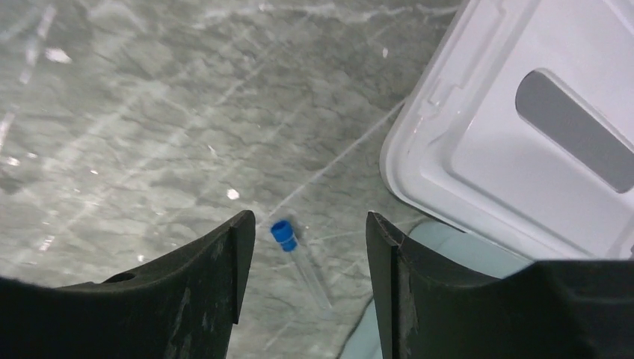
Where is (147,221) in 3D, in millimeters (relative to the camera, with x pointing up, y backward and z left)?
(-26, -194, 105)

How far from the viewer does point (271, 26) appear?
18.3 cm

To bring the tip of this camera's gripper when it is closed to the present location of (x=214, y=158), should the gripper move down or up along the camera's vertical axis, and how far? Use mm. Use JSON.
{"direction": "up", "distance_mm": 31}

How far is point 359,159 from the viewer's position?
22.1 centimetres

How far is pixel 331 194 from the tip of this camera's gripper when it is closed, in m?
0.074

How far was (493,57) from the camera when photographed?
0.686 feet

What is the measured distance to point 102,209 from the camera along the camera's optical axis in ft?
0.607

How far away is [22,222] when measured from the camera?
176mm

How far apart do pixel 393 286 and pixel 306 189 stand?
0.430 ft

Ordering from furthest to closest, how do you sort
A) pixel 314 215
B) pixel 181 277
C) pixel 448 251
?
pixel 314 215 → pixel 448 251 → pixel 181 277

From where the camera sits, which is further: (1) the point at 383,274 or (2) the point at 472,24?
(2) the point at 472,24

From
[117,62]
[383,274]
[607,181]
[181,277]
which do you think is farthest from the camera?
[607,181]

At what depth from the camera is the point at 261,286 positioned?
227mm

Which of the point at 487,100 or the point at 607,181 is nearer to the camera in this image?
the point at 487,100

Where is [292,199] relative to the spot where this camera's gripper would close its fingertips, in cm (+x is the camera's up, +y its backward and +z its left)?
(0.5, -6.7, 1.4)

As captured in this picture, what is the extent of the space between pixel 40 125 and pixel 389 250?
18.6 centimetres

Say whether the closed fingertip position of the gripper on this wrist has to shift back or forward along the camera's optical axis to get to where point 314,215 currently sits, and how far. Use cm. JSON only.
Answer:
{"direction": "forward", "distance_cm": 7.4}

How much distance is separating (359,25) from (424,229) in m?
0.146

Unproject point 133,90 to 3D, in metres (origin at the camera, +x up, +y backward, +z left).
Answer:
(0.047, -0.173, 0.102)

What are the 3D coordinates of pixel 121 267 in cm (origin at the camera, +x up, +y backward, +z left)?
(-5.5, -19.7, 12.4)

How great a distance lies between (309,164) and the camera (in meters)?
0.212

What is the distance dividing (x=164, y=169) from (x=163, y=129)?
24 millimetres

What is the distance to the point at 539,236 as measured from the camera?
0.877 feet

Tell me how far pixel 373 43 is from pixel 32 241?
229mm

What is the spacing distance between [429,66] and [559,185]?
149 mm

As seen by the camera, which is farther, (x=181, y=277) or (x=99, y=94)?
(x=99, y=94)

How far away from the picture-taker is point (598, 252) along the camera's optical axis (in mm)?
295
